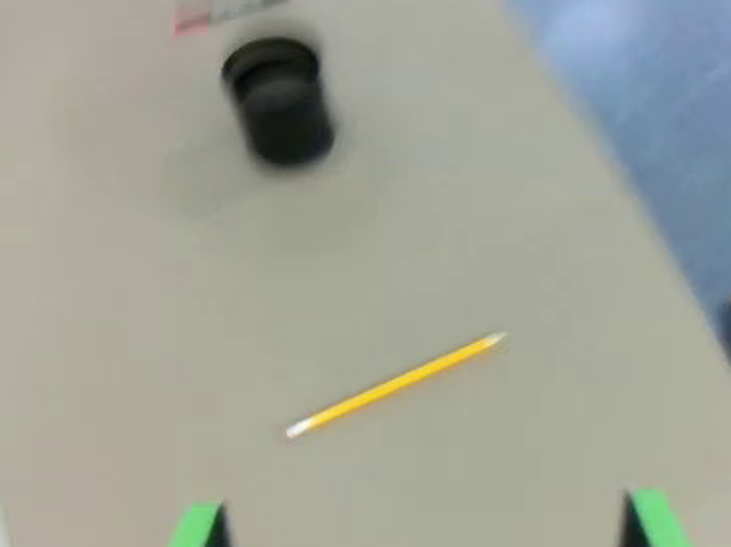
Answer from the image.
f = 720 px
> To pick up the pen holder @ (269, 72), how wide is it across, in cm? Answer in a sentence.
The estimated width of the pen holder @ (269, 72) is 7.0 cm.
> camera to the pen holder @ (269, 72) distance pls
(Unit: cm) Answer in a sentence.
Along the camera's viewing axis, the pen holder @ (269, 72) is 58.2 cm out.
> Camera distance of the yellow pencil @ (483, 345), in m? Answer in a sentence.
The yellow pencil @ (483, 345) is at a depth of 0.555 m.
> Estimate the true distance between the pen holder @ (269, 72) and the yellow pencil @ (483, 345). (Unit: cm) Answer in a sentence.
The pen holder @ (269, 72) and the yellow pencil @ (483, 345) are 28.8 cm apart.
